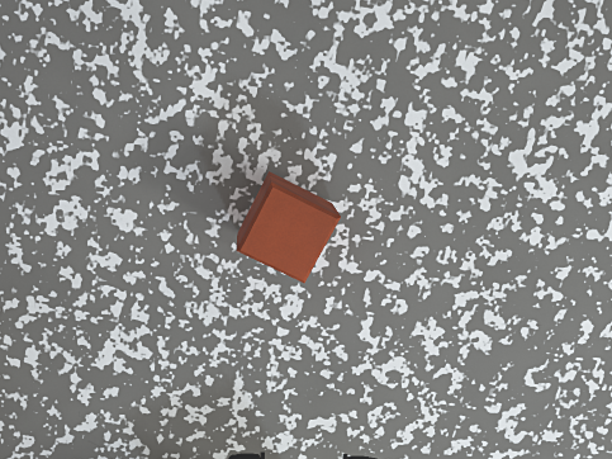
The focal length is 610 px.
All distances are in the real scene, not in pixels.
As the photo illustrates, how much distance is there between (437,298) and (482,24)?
126 mm

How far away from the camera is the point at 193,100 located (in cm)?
27.0

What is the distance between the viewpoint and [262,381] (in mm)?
306

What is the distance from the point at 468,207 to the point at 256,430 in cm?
15.4

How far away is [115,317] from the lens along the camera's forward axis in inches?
11.45

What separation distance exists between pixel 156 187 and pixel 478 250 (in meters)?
0.155

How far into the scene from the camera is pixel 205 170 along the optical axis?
0.278 m

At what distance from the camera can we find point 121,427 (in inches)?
12.02

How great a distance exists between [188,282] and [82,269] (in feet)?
0.166

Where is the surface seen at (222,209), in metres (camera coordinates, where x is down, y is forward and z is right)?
(-0.009, 0.283, -0.039)

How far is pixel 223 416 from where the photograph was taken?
30.9 centimetres

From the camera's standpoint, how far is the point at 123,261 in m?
0.285

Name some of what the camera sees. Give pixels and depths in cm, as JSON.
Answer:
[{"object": "cube", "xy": [286, 227], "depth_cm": 25.4}]

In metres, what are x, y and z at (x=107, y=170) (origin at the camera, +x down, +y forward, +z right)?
(-0.027, 0.274, -0.091)

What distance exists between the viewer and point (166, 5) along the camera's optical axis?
0.852ft
